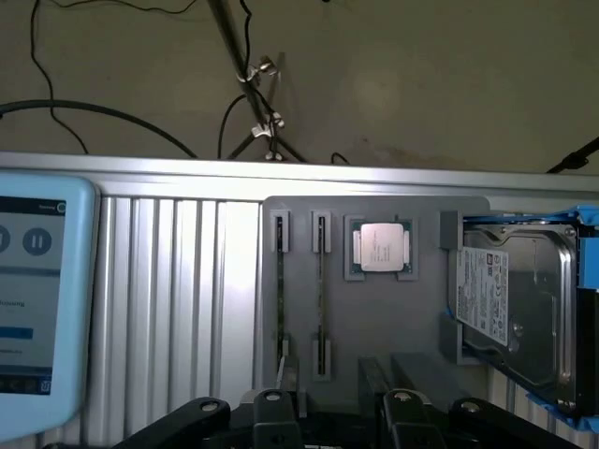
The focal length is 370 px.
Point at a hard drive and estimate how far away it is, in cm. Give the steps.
Location: (525, 306)
Edges: (525, 217), (525, 388)
Apparent span = 388 - 217 = 171 px
True span ≈ 10.6 cm
Distance = focal length · true span / apparent span = 370 · 10.6 / 171 = 22.9 cm
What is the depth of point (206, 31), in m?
1.18
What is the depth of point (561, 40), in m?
1.21
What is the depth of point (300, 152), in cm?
117.1
